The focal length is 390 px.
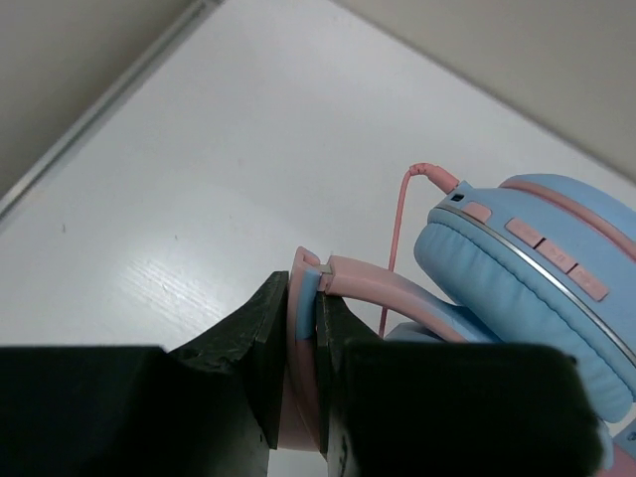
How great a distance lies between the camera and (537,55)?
45.9 cm

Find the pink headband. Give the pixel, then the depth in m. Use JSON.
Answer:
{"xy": [369, 289], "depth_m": 0.118}

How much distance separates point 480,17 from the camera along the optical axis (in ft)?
1.499

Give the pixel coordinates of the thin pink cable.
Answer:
[395, 238]

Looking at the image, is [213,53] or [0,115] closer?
[0,115]

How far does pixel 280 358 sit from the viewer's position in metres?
0.119

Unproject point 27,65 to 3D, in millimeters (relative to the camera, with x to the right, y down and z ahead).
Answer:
(-291, -177, 387)

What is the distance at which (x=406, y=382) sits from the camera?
0.032 m

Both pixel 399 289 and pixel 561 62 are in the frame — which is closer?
pixel 399 289

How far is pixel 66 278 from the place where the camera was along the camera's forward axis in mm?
401

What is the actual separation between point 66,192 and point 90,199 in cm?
2.8

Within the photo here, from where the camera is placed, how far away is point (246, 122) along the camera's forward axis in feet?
1.574

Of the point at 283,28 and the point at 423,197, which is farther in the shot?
the point at 283,28

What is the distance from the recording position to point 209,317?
410 millimetres

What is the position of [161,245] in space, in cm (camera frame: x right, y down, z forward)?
(-17.0, 0.4, 42.4)

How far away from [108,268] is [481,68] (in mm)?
519

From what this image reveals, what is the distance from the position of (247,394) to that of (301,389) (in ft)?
0.173

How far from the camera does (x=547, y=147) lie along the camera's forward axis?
20.97 inches

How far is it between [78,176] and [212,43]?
0.782 feet

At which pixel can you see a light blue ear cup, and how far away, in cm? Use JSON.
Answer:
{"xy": [527, 299], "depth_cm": 10.8}
